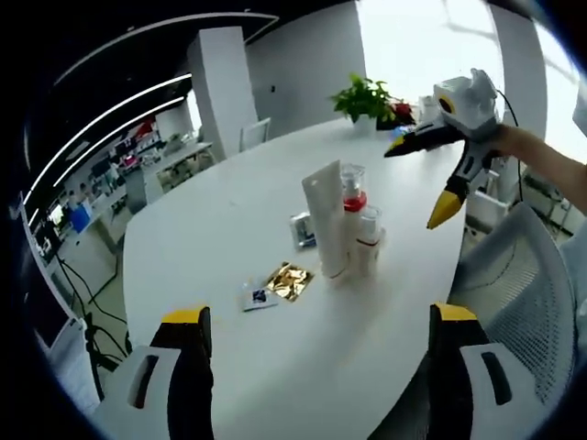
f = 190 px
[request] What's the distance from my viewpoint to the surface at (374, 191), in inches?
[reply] The depth is 19.7 in.
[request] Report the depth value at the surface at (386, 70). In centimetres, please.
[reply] Approximately 164.2 cm.
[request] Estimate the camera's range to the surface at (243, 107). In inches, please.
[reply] Maybe 90.5 in.
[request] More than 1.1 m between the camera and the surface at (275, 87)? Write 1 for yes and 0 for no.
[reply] 1
